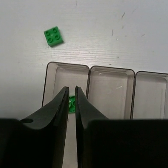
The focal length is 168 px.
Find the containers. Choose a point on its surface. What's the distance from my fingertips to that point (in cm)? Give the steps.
Where the fingertips would meet: at (71, 91), depth: about 14.9 cm
Containers: at (111, 69), depth: about 34.9 cm
Forward = object depth - fingertip depth = 34.9 - 14.9 = 20.0 cm
Right of the fingertips: about 7.3 cm
Down from the fingertips: about -2.2 cm
Distance = sqrt(forward^2 + right^2 + down^2) = sqrt(20.0^2 + 7.3^2 + (-2.2)^2) = 21.4 cm
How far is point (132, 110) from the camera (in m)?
0.337
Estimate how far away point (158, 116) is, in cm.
33.1
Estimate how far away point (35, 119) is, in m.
0.078
